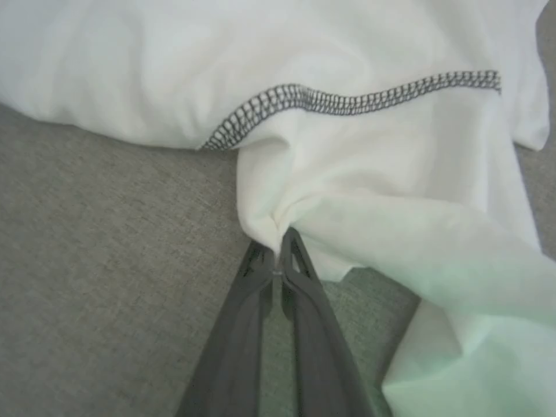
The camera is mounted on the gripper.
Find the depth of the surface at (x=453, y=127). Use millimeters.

118 mm

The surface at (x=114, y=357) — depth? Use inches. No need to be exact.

3 in

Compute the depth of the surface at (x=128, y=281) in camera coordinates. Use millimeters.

94 mm

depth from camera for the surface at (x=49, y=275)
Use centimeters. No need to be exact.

9 cm

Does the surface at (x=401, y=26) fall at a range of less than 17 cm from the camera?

yes

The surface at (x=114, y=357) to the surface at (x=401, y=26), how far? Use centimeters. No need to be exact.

17 cm

